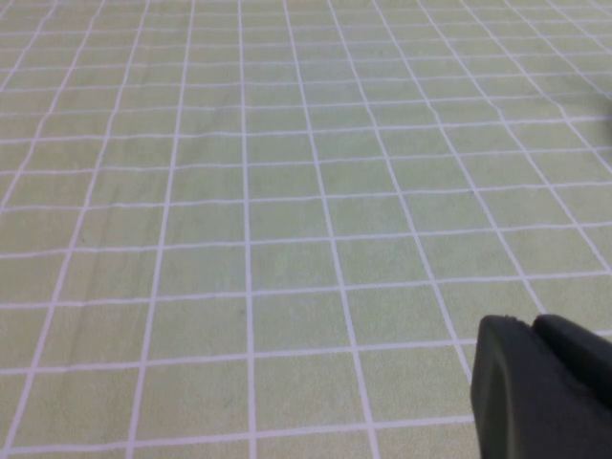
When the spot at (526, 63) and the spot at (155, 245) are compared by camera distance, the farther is the spot at (526, 63).
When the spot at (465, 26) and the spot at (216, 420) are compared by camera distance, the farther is the spot at (465, 26).
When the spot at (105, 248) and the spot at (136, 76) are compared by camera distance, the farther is the spot at (136, 76).
